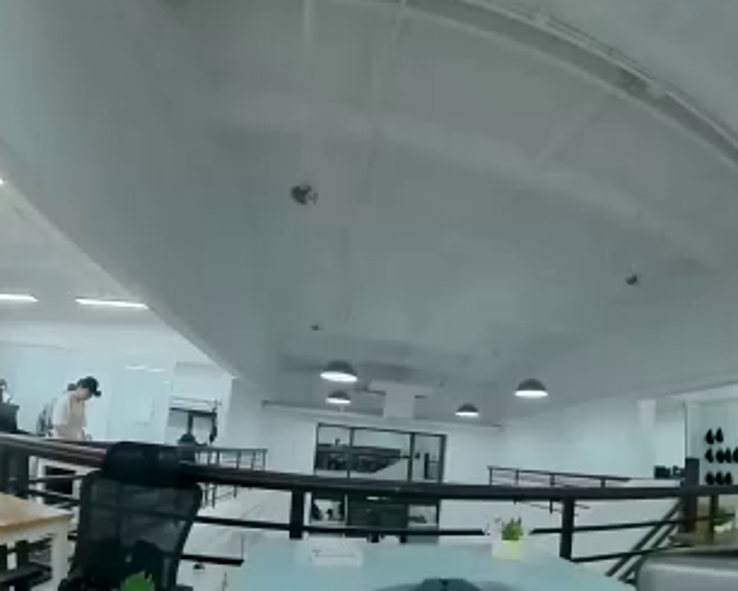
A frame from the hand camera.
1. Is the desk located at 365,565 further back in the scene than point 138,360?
no
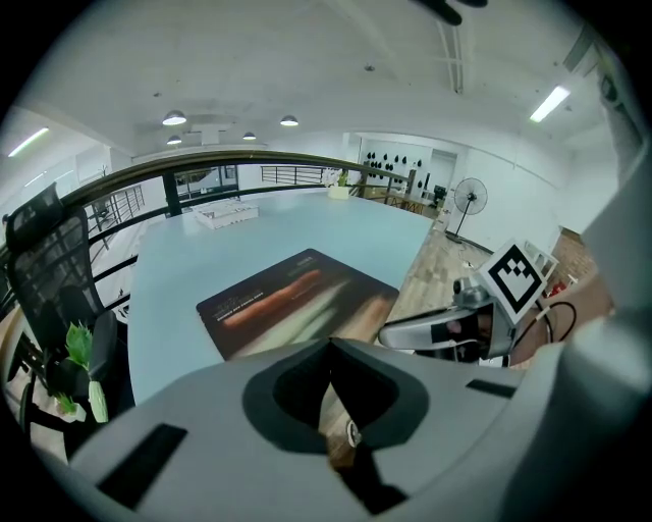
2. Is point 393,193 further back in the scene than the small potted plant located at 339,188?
yes
